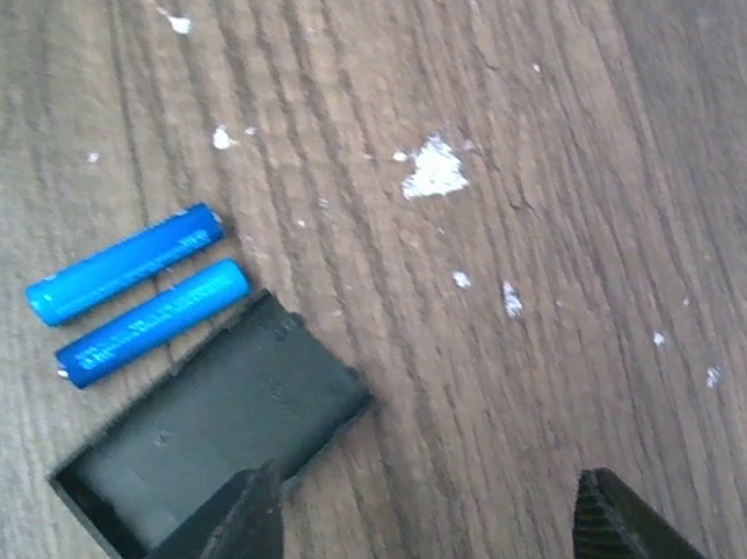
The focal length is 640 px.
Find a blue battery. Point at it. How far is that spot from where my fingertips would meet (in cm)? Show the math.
Where the fingertips would meet: at (455, 508), depth ≈ 9.5 cm
Blue battery: at (90, 281), depth ≈ 14.1 cm
Ahead = object depth − fingertip depth = 14.1 − 9.5 = 4.6 cm
Right of the fingertips ≈ -8.0 cm
Down from the fingertips ≈ -3.3 cm
Total distance = √(ahead² + right² + down²) = √(4.6² + (-8.0)² + (-3.3)²) = 9.8 cm
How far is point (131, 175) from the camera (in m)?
0.156
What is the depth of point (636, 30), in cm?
22.2
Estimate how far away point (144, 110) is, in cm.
16.0
